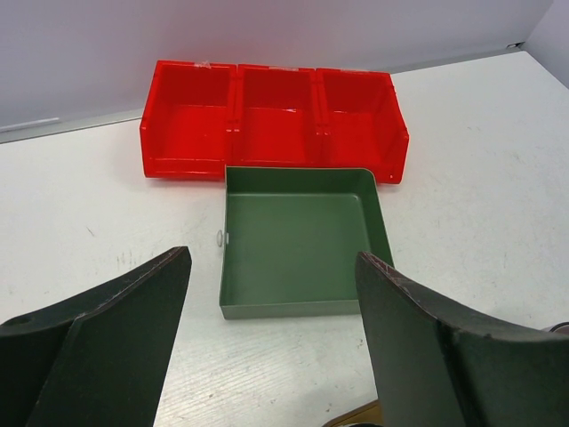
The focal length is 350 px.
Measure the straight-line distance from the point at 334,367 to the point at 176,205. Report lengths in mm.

293 millimeters

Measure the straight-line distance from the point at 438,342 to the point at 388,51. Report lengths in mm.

732 millimeters

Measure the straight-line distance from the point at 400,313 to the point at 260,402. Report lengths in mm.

333 millimeters

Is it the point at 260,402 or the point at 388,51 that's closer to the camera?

the point at 260,402

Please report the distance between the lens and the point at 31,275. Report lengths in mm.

Roughly 419 millimeters from the viewpoint.

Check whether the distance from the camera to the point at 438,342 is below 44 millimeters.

No

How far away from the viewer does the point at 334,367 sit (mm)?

Around 393 millimeters.

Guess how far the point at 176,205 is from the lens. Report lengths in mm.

It's roughly 486 millimeters from the lens.

